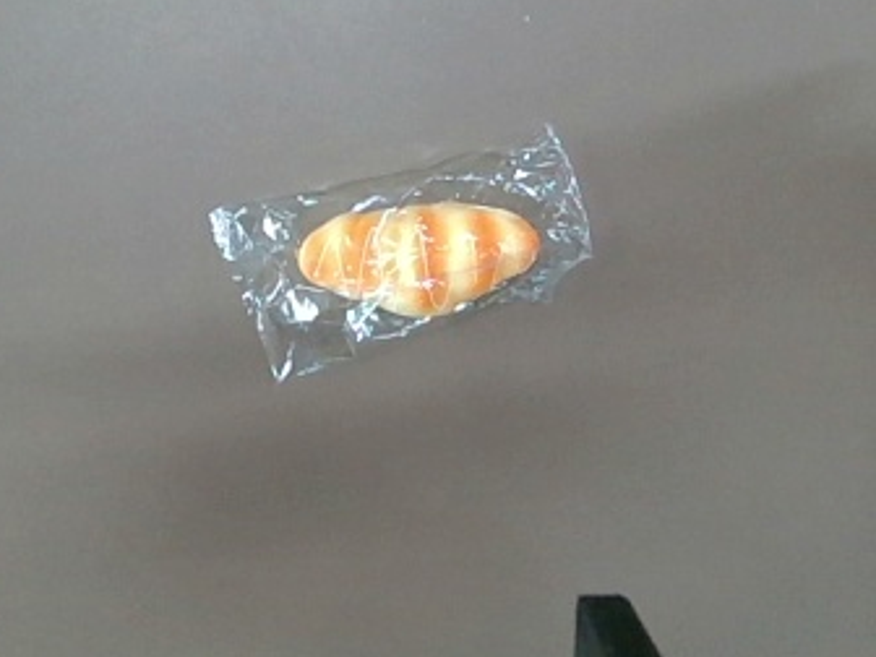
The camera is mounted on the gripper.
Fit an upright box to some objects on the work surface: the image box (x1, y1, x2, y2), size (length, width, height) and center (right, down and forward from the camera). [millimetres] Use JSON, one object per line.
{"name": "plastic wrapped bread", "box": [211, 128, 592, 381], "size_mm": [206, 102, 29], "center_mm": [-15, -40, 573]}

